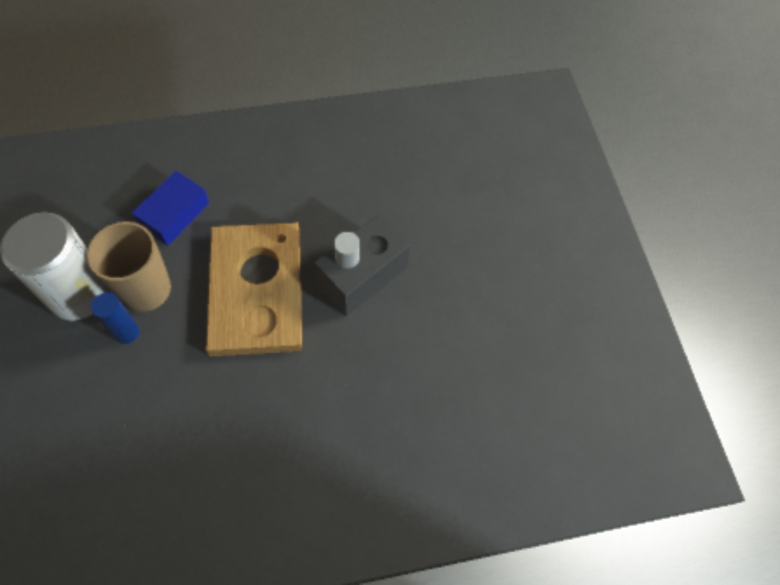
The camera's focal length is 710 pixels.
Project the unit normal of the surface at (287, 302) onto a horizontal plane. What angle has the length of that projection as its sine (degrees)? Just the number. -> 0
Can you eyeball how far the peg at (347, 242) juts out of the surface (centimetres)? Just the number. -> 3.3
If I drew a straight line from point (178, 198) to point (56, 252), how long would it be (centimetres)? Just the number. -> 16.6
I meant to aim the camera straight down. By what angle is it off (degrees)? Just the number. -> 24
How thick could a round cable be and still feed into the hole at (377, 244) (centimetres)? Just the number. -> 2.3
